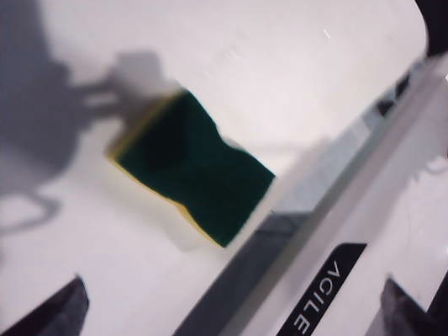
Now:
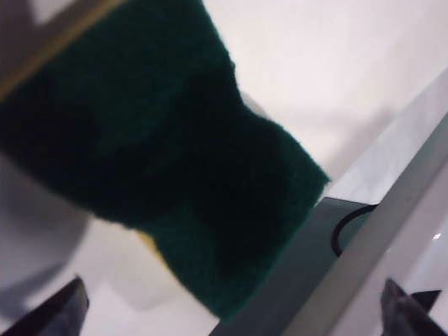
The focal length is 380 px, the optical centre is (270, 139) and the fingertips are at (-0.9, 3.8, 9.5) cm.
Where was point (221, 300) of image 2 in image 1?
[221, 234]
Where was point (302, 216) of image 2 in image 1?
[261, 196]
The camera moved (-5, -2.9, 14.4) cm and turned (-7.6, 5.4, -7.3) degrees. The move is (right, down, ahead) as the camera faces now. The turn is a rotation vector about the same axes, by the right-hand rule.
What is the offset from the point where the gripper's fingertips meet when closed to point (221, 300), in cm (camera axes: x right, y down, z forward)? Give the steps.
Match in image 1: (221, 234)
Lens distortion: small
Corrected for the turn = (221, 234) rotated by (7.6, -5.4, 7.3) degrees = (177, 174)
Parallax in y = 174 - 300 = -126 px
Pixels from centre = 174 - 139 = 35 px
Depth = (focal length · move down - pixels from centre · move ahead) / parallax = (380 · (-2.9) - 35 · 14.4) / (-126) = (-1102 - 504) / (-126) = -1606 / (-126) = 12.7 cm
Right of the camera = (x - centre x) · depth / focal length = (221 - 270) · 12.7 / 380 = -1.6 cm
Down from the camera = (y - centre y) · depth / focal length = (300 - 139) · 12.7 / 380 = 5.4 cm
Offset = (right, down, depth) - fingertips = (-1.6, 5.4, 12.7) - (-0.9, 3.8, 9.5) = (-0.7, 1.6, 3.2) cm
Between the fingers? no
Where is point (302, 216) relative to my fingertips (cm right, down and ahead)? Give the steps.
Match in image 1: (261, 196)
Lens distortion: small
Corrected for the turn = (261, 196) rotated by (7.6, -5.4, 7.3) degrees = (221, 142)
Parallax in x = 221 - 302 = -81 px
Pixels from centre = 221 - 270 = -49 px
Depth = (focal length · move right - pixels from centre · move ahead) / parallax = (380 · (-5) - (-49) · 14.4) / (-81) = (-1900 - (-705.6)) / (-81) = -1194.4 / (-81) = 14.7 cm
Right of the camera = (x - centre x) · depth / focal length = (302 - 270) · 14.7 / 380 = 1.2 cm
Down from the camera = (y - centre y) · depth / focal length = (216 - 139) · 14.7 / 380 = 3.0 cm
Offset = (right, down, depth) - fingertips = (1.2, 3.0, 14.7) - (-0.9, 3.8, 9.5) = (2.1, -0.8, 5.2) cm
Between the fingers? no
